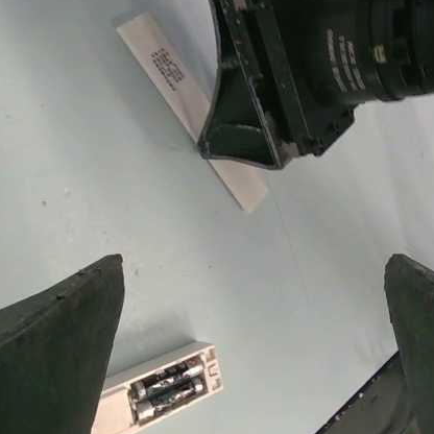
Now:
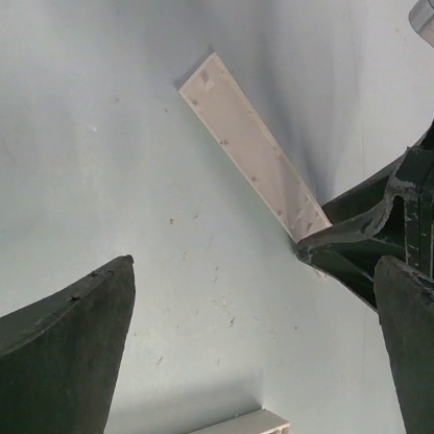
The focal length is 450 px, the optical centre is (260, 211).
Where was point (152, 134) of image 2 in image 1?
[2, 137]
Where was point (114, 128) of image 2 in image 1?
out of view
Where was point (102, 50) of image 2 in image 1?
out of view
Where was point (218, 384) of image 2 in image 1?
[141, 327]
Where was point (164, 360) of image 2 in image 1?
hidden
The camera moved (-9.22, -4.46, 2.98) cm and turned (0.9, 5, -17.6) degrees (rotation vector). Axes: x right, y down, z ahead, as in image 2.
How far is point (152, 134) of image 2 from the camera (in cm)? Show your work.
Same point in image 1: (2, 137)
Lens distortion: small
Without the rotation = (2, 137) rotated by (-0.9, -5, 17.6) degrees = (-15, 56)
Disparity in x = -15 − 152 = -167 px
Pixels from centre = -15 − 260 = -275 px
Depth = (focal length × move right − pixels from centre × move ahead) / disparity = (450 × (-9.22) − (-275) × 2.98) / (-167) = (-4149 − (-819.5)) / (-167) = -3329.5 / (-167) = 19.9 cm
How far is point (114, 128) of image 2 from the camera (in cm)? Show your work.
Same point in image 1: out of view, so can't triangulate
Depth by eye ≈ 18.4 cm
